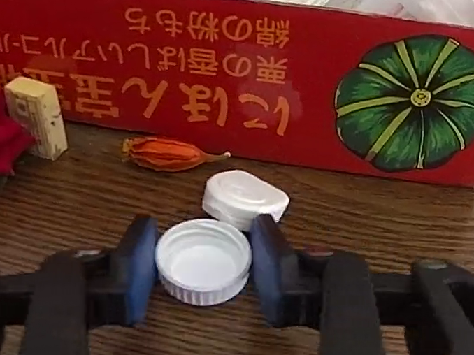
Q: Compared with the small white bottle cap seen at (203, 263), does the dried orange bud need the focus ring turned more toward minimum focus?
A: no
Q: If a robot sorting these two by position mixed up its rule and ordered them right-to-left instead of left-to-right, which comes first, the small white bottle cap seen at (203, 263) or the yellow eraser block seen at (39, 119)?
A: the small white bottle cap
Q: A robot computes the horizontal offset from the dried orange bud to the yellow eraser block seen at (39, 119) in image pixels, with x increasing rightward. Is that offset negative or positive?
A: negative
Q: To spot the red cardboard box seen at (133, 56) near the end of an edge-to-edge sweep of the photo, should the sweep begin at the right or left edge?
A: right
Q: Rotating the picture 90 degrees counterclockwise, which would sit farther right, the small white bottle cap seen at (203, 263) or the yellow eraser block seen at (39, 119)?
A: the small white bottle cap
Q: At a constant speed, which of the yellow eraser block seen at (39, 119) or the small white bottle cap seen at (203, 263) would the camera reach sooner if heading straight for it?
A: the small white bottle cap
